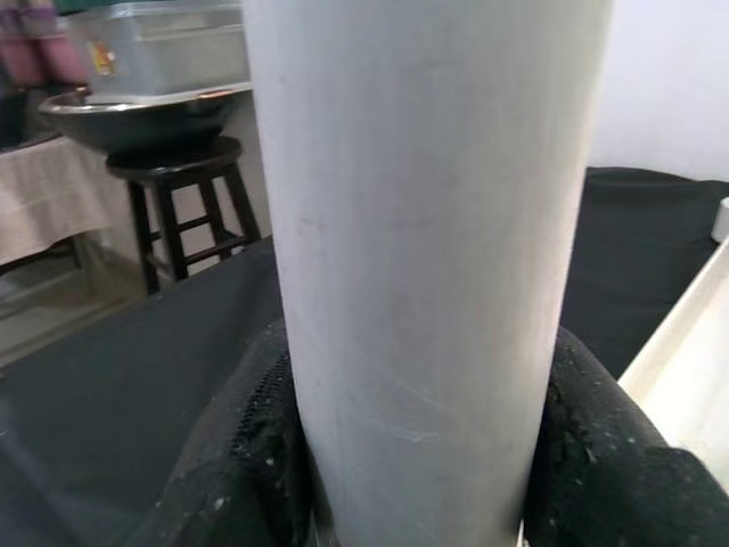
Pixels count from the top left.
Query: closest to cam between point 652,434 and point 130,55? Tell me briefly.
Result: Looks like point 652,434.
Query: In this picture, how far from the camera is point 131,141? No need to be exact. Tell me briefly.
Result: Maybe 84 centimetres.
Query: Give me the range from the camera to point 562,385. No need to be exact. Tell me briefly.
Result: Estimated at 6 centimetres.
